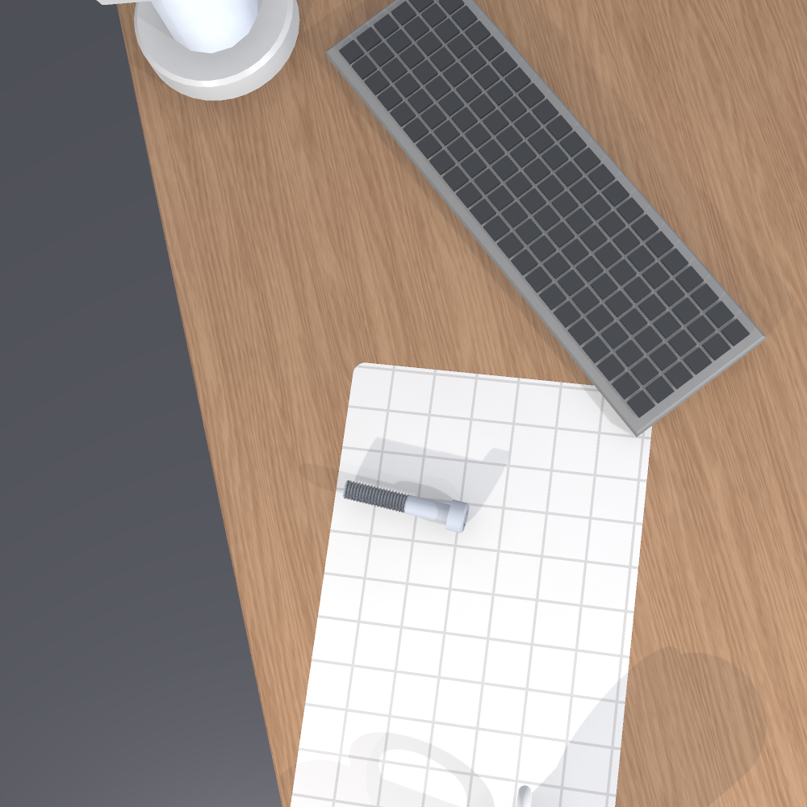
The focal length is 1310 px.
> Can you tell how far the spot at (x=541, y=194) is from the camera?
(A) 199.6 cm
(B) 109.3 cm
B
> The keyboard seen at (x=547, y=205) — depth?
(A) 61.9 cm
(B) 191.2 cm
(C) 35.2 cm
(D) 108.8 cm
D
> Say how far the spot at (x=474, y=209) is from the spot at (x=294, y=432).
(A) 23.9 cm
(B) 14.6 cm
A
